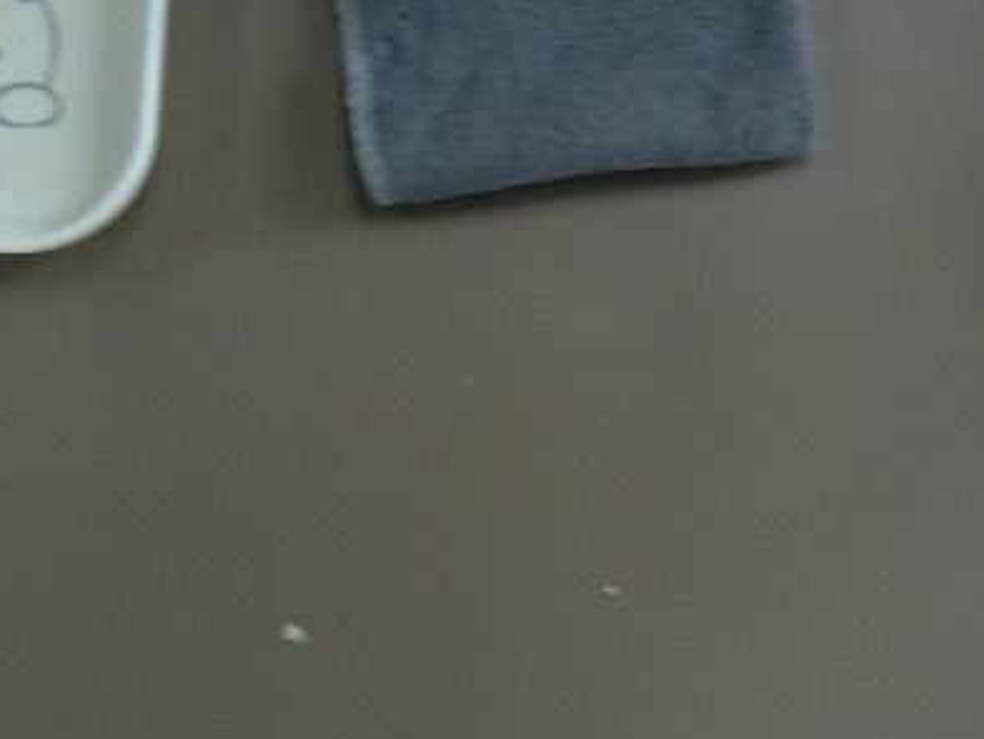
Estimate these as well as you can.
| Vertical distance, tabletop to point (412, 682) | 0.0 cm. |
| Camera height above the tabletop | 31.2 cm. |
